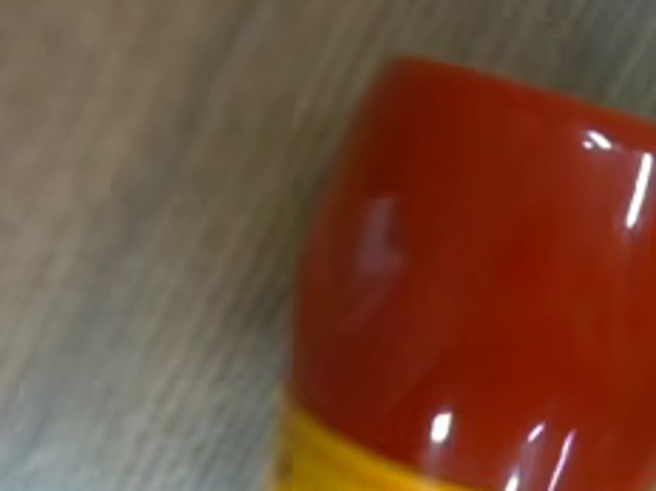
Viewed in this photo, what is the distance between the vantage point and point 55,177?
173mm

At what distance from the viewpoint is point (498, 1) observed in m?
0.165

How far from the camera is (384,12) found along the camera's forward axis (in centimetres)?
16.7

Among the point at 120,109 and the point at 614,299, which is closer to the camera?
the point at 614,299

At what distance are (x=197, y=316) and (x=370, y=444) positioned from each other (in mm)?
63

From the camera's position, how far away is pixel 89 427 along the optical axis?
0.582 feet

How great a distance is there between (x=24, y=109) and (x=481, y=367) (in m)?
0.099

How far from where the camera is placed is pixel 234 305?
0.569ft

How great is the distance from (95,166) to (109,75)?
0.052ft

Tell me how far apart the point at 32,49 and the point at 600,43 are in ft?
0.324

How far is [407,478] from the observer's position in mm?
118

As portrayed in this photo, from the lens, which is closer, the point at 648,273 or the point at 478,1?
the point at 648,273

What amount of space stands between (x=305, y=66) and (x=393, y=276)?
6.1cm

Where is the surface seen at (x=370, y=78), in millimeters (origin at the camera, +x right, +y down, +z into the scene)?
(8, -29, 167)

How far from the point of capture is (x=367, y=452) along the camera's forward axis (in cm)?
12.0

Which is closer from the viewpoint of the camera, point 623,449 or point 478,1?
point 623,449

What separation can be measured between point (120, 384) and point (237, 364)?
0.071 feet

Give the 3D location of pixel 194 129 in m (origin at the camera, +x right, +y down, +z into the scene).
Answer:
(-0.022, -0.020, 0.171)

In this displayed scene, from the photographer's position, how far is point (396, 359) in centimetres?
11.8

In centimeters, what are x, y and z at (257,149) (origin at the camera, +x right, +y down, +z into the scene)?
(-1.2, -1.7, 17.1)

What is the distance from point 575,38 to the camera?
0.541 feet
